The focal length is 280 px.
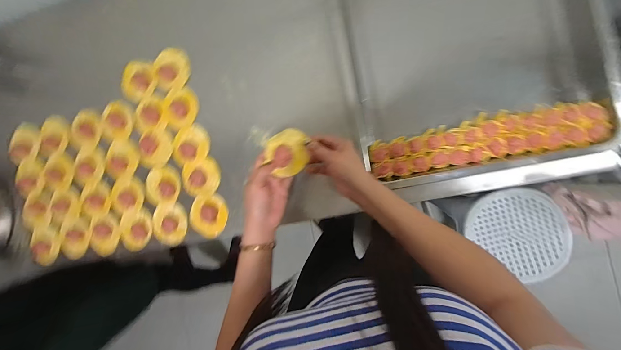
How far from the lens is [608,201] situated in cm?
105.9

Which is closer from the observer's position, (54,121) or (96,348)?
(54,121)

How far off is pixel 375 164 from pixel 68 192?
0.690 metres

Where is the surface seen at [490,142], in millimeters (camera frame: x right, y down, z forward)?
(295, -53, 452)

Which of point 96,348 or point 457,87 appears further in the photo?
point 96,348

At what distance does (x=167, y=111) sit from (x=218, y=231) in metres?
0.277

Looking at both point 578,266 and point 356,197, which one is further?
point 578,266

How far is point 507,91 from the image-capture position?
0.506m

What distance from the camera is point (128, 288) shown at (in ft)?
2.904

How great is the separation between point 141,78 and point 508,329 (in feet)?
2.462

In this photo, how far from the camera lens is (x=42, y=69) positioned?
72.5 centimetres

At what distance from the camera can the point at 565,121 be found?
1.416 ft

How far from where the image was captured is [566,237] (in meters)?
0.746

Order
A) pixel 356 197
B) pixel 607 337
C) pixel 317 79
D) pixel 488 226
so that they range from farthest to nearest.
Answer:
pixel 607 337 > pixel 488 226 > pixel 317 79 > pixel 356 197

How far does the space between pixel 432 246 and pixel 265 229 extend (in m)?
0.233

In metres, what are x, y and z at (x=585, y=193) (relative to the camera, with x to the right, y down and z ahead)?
(1.079, 0.073, 1.083)

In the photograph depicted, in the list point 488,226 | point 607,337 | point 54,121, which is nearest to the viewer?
point 54,121

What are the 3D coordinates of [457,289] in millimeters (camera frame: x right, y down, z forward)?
(175, 136, 328)

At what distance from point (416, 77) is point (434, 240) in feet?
1.302

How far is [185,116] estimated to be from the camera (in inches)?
22.91

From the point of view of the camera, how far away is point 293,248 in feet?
4.137

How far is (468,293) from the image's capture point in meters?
0.319

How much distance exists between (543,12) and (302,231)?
42.11 inches
